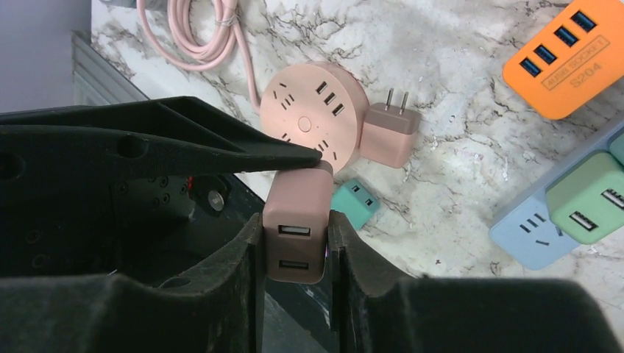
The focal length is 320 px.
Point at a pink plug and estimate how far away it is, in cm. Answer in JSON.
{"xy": [294, 229], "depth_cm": 12.2}
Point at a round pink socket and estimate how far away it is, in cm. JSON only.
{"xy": [313, 122], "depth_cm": 29.1}
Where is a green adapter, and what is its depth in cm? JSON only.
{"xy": [589, 202], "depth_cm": 16.3}
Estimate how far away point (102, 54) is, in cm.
49.5
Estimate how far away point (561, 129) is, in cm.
21.8
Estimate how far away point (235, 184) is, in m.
0.423
